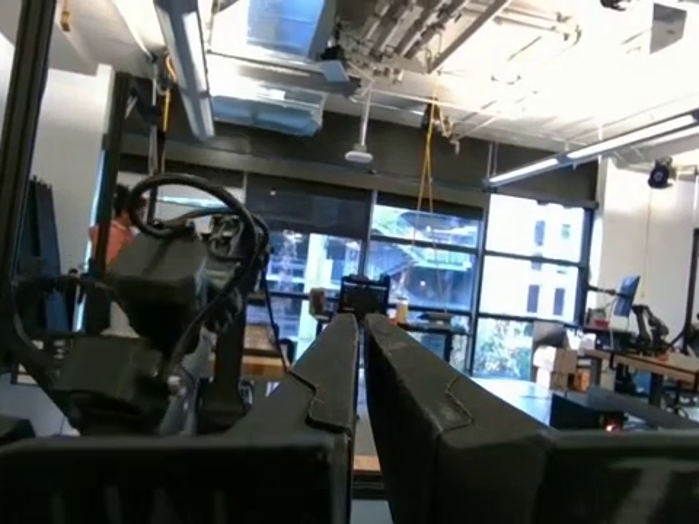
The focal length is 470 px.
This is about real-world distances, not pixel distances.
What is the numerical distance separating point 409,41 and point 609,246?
2964 millimetres

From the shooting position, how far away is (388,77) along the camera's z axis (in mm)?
3723

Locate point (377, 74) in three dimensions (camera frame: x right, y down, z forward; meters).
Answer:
(0.217, -1.456, 3.705)

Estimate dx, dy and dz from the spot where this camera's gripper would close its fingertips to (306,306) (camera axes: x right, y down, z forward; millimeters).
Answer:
(-440, 424, 4655)

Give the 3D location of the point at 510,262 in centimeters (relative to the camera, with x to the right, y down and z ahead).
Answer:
(166.2, 0.6, 502.9)

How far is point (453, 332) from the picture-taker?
482.9 cm

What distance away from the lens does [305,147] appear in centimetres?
483.5

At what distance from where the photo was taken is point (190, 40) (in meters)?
2.77

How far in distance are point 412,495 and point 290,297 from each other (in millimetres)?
4739

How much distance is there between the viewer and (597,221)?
4900mm

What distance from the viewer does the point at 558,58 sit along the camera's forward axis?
11.533 ft

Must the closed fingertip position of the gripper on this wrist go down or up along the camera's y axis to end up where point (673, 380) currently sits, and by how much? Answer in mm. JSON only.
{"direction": "down", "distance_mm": 773}

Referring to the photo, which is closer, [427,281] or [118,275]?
[118,275]

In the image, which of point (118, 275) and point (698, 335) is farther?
point (698, 335)

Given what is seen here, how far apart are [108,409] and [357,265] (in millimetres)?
4589

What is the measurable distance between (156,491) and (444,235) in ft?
16.63

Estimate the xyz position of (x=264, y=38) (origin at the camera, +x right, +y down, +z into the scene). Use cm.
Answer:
(-57.7, -150.9, 316.8)

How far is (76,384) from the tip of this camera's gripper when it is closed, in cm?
24.8

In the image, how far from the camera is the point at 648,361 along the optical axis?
11.038 feet

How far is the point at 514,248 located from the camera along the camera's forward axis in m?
5.03

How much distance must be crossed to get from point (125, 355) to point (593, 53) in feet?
12.93

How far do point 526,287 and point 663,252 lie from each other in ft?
4.19

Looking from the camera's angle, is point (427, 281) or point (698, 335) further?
point (427, 281)

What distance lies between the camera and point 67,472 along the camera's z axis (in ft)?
0.11

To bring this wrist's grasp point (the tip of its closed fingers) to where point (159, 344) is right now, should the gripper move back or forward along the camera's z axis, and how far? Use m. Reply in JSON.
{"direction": "forward", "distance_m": 0.199}

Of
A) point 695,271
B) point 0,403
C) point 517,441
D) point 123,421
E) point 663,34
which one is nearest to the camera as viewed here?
point 517,441

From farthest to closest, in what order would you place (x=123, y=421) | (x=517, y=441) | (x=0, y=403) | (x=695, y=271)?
1. (x=695, y=271)
2. (x=0, y=403)
3. (x=123, y=421)
4. (x=517, y=441)
